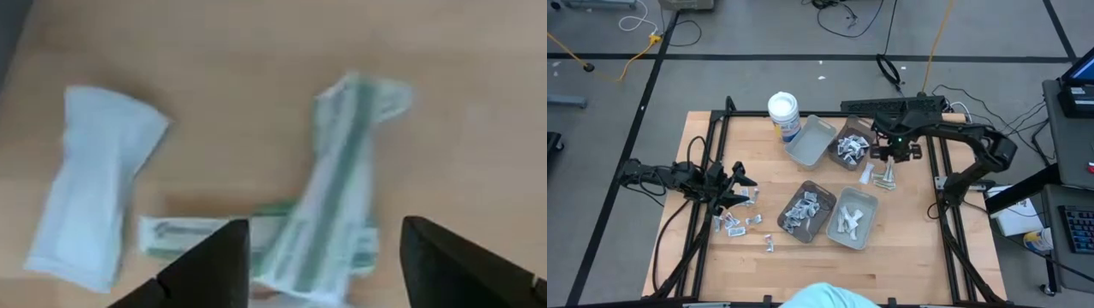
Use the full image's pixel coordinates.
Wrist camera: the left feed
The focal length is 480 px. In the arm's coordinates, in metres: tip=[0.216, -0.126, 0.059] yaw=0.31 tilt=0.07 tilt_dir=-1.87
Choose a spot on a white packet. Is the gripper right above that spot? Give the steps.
White packet: at (93, 186)
Going straight down, the gripper lands at: (314, 133)
Gap right in the picture ≈ -0.080 m
Gap up in the picture ≈ -0.022 m
Picture right, in the arm's axes = (cos(yaw), sin(yaw)) = (cos(0.31), sin(0.31)) = (0.952, 0.305)
Picture up, in the arm's axes = (-sin(yaw), cos(yaw)) = (-0.305, 0.952)
Move = gap right × picture right + gap up × picture up = -0.080 × (0.952, 0.305) + (-0.022) × (-0.305, 0.952) = (-0.069, -0.045) m
Goal = tip + move = (0.216, -0.126) + (-0.069, -0.045) = (0.147, -0.171) m
Length of the move = √((-0.069)² + (-0.045)²) = 0.082 m
Lined up (within 0.02 m)? 0.082 ≥ 0.02, so no
